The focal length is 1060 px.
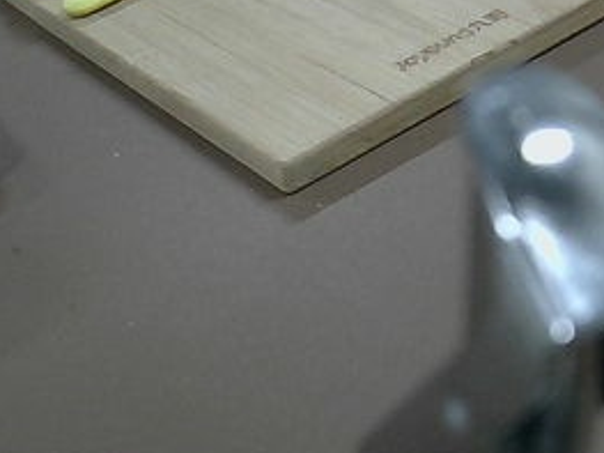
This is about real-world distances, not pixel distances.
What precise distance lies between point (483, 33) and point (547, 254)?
1.375 ft

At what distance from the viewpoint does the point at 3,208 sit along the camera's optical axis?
50.7 cm

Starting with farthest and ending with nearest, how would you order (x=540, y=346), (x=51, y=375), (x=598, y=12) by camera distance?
(x=598, y=12) > (x=51, y=375) > (x=540, y=346)

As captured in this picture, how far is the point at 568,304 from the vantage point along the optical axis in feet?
0.389

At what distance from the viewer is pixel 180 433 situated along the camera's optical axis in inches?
14.57

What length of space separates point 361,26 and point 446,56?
2.29 inches

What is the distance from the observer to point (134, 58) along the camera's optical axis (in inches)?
22.39

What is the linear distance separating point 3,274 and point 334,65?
18.5 centimetres

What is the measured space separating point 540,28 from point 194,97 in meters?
0.172

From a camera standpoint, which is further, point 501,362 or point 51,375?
point 51,375

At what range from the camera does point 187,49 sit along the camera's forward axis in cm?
56.6

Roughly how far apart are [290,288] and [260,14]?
0.210 m

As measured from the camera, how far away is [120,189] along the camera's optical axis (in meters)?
0.502

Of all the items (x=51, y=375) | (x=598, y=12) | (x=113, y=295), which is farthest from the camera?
(x=598, y=12)

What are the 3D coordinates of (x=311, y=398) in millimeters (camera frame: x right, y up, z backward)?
(3, -61, -372)

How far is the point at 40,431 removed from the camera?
38.4cm

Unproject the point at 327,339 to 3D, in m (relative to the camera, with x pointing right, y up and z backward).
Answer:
(0.009, -0.042, -0.396)

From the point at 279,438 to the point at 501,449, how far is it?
238 mm

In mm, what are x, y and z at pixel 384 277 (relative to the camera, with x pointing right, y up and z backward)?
(33, -20, -418)

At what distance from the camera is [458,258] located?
0.421 metres

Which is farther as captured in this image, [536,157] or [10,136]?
[10,136]

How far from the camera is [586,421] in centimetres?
12.6
